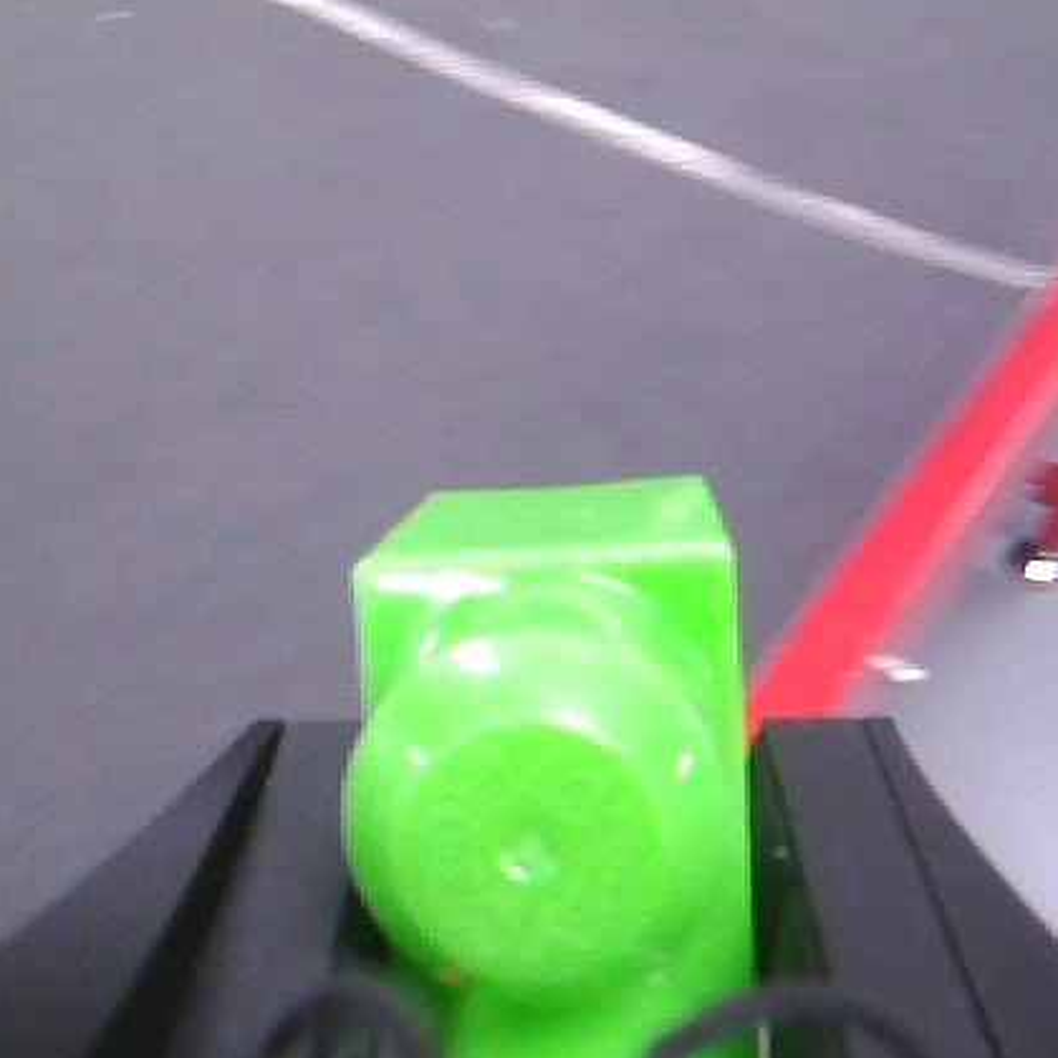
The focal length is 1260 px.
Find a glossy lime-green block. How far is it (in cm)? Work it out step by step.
Position in the image: (549, 816)
Edge pixels: (348, 805), (746, 789)
Span in pixels = √((746 - 348)² + (805 - 789)²) = 398 px
Real span ≈ 2.9 cm
Distance = focal length · real span / span in pixels = 1260 · 2.9 / 398 = 9.2 cm
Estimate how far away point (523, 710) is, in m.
0.087
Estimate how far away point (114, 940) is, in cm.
8.1
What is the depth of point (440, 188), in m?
0.744
